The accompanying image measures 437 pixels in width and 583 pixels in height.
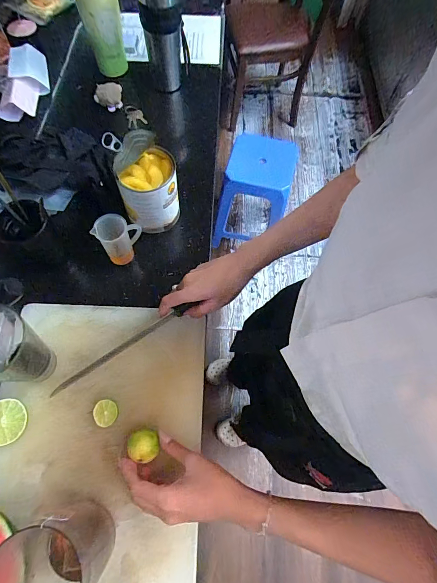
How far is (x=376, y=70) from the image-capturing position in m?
2.11

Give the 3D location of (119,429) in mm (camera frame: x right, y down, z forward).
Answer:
(-143, 198, 448)

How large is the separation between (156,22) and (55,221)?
16.77 inches

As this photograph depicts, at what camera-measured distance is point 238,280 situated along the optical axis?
0.44m

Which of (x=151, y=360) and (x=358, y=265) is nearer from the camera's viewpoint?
(x=358, y=265)

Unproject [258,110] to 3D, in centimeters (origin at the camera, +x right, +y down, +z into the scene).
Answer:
(23.8, -112.0, 199.9)

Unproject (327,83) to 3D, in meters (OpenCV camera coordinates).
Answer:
(0.711, -1.367, 2.154)

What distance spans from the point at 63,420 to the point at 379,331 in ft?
1.41

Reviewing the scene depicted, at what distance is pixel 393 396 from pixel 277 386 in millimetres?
1107

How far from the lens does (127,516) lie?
1.311 ft

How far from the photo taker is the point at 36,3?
0.80m

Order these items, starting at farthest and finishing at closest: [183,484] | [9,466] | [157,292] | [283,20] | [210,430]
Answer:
[283,20] → [210,430] → [157,292] → [9,466] → [183,484]

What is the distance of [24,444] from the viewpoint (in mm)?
420

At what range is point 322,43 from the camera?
2.20 meters

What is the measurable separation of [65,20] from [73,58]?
0.300ft

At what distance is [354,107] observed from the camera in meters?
2.06

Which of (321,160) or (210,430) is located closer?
(210,430)

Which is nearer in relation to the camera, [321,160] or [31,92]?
[31,92]

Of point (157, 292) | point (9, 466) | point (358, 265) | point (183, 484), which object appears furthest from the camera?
point (157, 292)

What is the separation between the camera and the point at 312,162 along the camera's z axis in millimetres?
1856

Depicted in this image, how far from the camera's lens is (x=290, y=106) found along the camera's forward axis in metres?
1.98

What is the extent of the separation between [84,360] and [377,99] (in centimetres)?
241.0

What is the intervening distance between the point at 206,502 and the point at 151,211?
0.43 m
